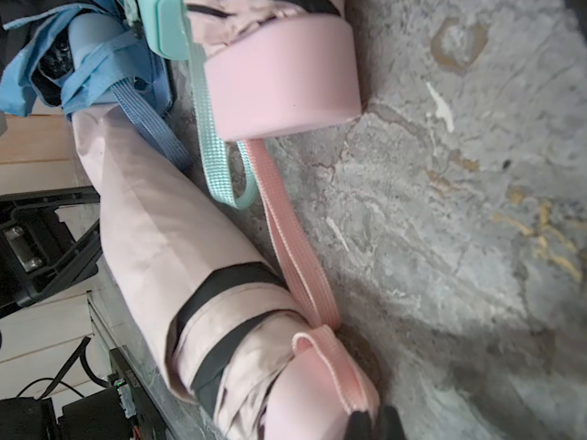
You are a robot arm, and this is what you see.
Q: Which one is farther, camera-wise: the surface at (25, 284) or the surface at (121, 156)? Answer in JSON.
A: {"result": "surface at (25, 284)"}
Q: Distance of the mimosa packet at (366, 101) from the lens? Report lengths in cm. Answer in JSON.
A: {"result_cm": null}
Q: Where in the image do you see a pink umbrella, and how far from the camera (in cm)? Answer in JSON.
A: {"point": [251, 368], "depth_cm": 12.8}
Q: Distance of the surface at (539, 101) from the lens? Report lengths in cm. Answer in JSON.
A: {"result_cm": 6.7}
